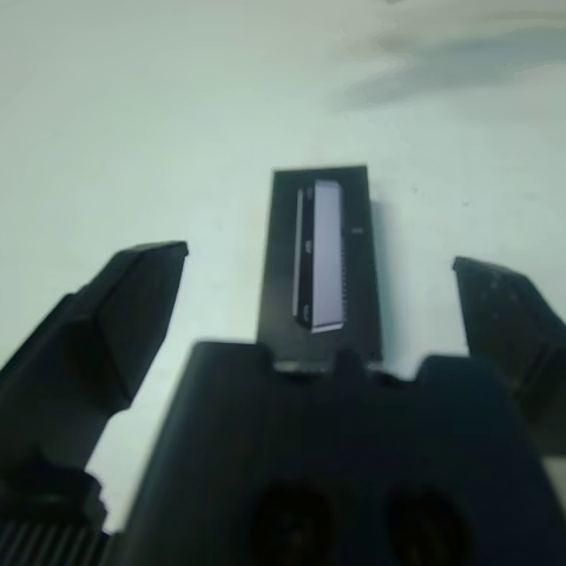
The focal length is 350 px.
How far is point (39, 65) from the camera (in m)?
0.356
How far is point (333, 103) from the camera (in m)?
0.264
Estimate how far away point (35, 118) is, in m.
0.307
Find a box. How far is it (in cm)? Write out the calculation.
Pixel: (320, 261)
Opposite edges: (264, 273), (374, 266)
Size in the image = sqrt((374 - 264)^2 + (273 - 266)^2) = 110 px
Actual size ≈ 5.5 cm
Distance from the camera = focal length * actual size / size in the image = 350 * 5.5 / 110 = 17.5 cm
